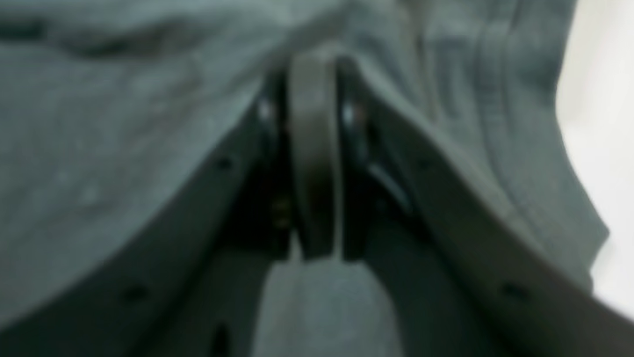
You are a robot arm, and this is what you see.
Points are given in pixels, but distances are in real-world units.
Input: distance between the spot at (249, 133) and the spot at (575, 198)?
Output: Approximately 5.1 inches
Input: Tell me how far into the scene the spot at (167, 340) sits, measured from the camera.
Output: Approximately 2.2 inches
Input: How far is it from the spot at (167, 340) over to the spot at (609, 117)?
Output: Approximately 7.3 inches
